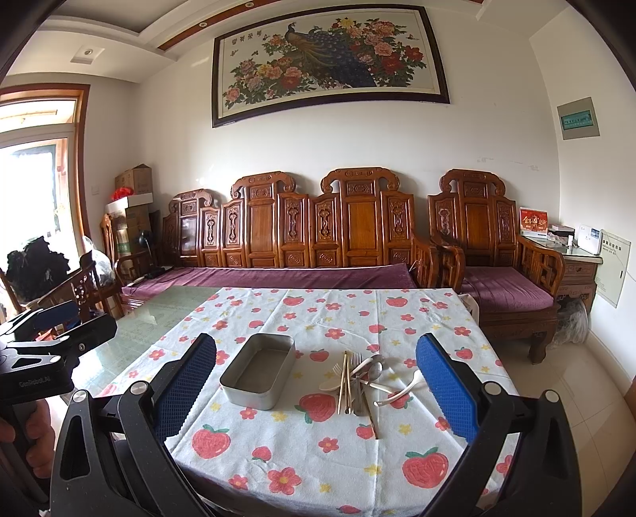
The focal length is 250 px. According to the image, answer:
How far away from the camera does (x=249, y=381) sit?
1.688 feet

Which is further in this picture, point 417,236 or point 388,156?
point 388,156

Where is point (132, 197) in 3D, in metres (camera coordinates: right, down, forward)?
(-1.607, -0.619, 1.626)

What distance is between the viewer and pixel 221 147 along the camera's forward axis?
1687mm

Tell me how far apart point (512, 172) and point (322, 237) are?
1.517 meters

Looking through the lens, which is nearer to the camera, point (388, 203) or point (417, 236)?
point (417, 236)

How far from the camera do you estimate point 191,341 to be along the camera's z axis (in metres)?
0.673

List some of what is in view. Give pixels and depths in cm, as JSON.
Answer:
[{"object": "utensils", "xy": [360, 380], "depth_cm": 49.0}, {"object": "metal tin", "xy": [258, 372], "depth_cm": 54.6}, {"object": "strawberry-and-flower cloth", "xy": [302, 449], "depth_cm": 33.9}]

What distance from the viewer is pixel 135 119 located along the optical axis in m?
1.738

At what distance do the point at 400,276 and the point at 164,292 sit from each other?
1.270 m

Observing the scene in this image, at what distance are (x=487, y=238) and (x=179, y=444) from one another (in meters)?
1.828

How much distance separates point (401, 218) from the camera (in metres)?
1.495

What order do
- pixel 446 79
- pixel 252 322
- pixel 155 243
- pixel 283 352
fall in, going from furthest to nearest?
pixel 155 243, pixel 446 79, pixel 252 322, pixel 283 352

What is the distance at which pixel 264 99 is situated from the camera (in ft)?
4.863

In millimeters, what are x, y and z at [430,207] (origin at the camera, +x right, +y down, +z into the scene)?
(742, -397, 1448)

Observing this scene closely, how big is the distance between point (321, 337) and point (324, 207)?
43.51 inches

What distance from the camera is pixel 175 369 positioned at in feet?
0.264

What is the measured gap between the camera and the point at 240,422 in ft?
1.304
